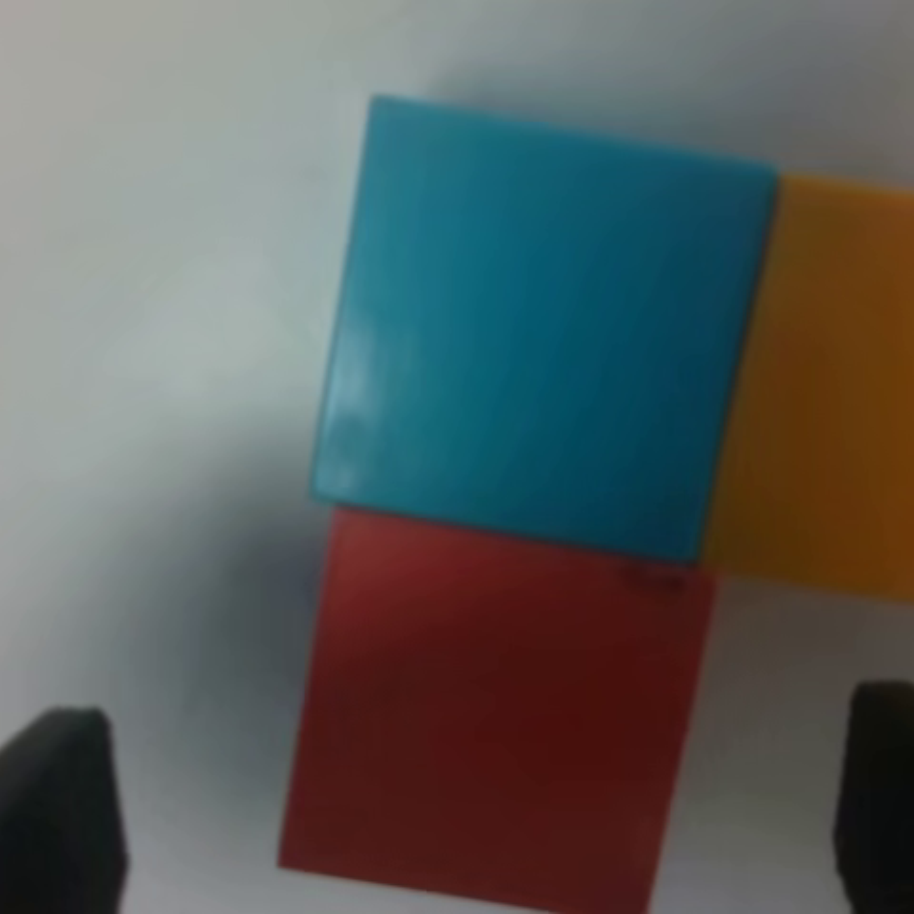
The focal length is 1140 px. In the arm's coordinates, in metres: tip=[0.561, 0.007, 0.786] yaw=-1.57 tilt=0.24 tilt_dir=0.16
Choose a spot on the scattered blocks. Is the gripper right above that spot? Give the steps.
Scattered blocks: at (551, 555)
Spot straight below the gripper: (467, 749)
Offset right in the picture ≈ 0.009 m
Offset up in the picture ≈ 0.021 m
Picture right, in the arm's axes = (cos(yaw), sin(yaw)) = (cos(-1.57), sin(-1.57)) = (0.001, -1.000)
Picture up, in the arm's axes = (-sin(yaw), cos(yaw)) = (1.000, 0.001)
Move = offset right * picture right + offset up * picture up = 0.009 * (0.001, -1.000) + 0.021 * (1.000, 0.001) = (0.021, -0.009) m
Target = tip + move = (0.561, 0.007) + (0.021, -0.009) = (0.582, -0.002) m
Length of the move = sqrt(0.021^2 + (-0.009)^2) = 0.023 m
Lined up (within 0.02 m)? 0.023 >= 0.02, so no
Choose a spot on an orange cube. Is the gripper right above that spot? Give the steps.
Orange cube: at (903, 400)
Spot straight below the gripper: (467, 749)
Offset right in the picture ≈ 0.045 m
Offset up in the picture ≈ 0.037 m
Picture right, in the arm's axes = (cos(yaw), sin(yaw)) = (cos(-1.57), sin(-1.57)) = (0.001, -1.000)
Picture up, in the arm's axes = (-sin(yaw), cos(yaw)) = (1.000, 0.001)
Move = offset right * picture right + offset up * picture up = 0.045 * (0.001, -1.000) + 0.037 * (1.000, 0.001) = (0.037, -0.045) m
Target = tip + move = (0.561, 0.007) + (0.037, -0.045) = (0.598, -0.038) m
Length of the move = sqrt(0.037^2 + (-0.045)^2) = 0.058 m
Lined up (within 0.02 m)? 0.058 >= 0.02, so no
